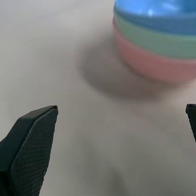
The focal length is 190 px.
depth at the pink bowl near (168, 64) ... 18 cm.
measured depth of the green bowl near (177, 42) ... 15 cm.
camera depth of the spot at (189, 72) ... 18 cm.
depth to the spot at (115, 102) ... 21 cm.
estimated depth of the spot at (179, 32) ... 15 cm.
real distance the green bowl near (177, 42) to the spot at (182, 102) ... 8 cm.
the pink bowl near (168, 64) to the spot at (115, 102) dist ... 7 cm.
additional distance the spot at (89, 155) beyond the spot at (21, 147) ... 10 cm.
